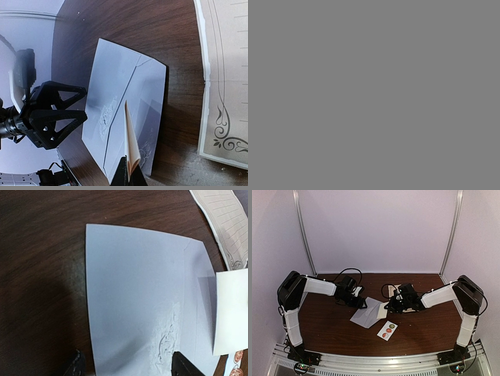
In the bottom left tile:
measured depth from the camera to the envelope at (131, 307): 4.3in.
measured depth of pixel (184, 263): 5.2in.
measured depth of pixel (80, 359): 3.4in.
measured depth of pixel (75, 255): 3.9in.
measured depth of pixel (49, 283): 3.6in.
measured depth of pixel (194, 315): 5.2in.
